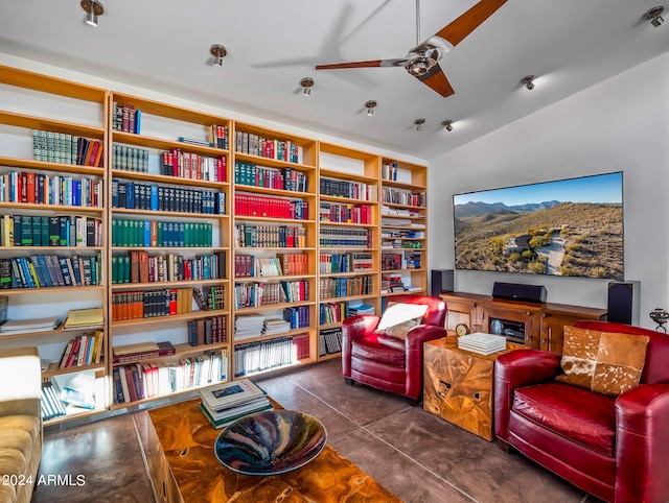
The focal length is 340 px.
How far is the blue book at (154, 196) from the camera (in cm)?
290.4
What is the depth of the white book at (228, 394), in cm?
197.9
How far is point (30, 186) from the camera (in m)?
2.416
